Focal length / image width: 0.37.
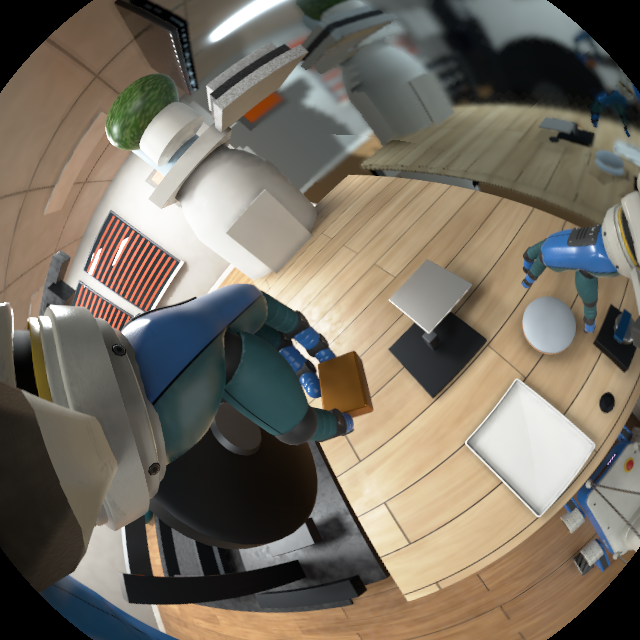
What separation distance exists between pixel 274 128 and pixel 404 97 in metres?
1.30

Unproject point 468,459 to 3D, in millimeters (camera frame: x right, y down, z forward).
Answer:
(244, 229, 287)

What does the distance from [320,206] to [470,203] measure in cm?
79.8

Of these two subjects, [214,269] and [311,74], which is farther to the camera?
[214,269]

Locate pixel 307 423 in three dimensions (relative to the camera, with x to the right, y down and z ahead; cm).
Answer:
(-0.5, 4.6, 9.7)

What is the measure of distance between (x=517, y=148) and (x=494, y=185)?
0.598 feet

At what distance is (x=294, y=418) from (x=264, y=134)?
7.428 feet

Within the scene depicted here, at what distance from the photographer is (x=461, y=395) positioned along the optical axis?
0.35 metres

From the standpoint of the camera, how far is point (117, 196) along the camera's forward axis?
2.61 m

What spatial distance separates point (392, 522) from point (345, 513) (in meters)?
0.74

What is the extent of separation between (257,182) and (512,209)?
91.6 cm

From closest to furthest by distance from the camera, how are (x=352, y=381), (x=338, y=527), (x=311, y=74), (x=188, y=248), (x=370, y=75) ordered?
(x=352, y=381) < (x=370, y=75) < (x=311, y=74) < (x=338, y=527) < (x=188, y=248)

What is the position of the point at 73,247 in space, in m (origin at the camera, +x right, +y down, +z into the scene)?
(-4.421, -1.300, 2.425)

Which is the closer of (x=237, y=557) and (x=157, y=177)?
(x=237, y=557)

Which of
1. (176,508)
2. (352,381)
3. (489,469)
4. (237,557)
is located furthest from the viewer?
(237,557)

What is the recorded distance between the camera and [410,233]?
0.63 metres

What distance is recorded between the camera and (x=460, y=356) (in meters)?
0.38

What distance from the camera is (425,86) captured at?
361 millimetres

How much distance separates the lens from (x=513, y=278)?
371 mm

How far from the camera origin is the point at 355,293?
25.90 inches

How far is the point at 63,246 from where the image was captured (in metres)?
2.02

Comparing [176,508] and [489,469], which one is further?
[176,508]

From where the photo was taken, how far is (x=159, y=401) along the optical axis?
0.05 m
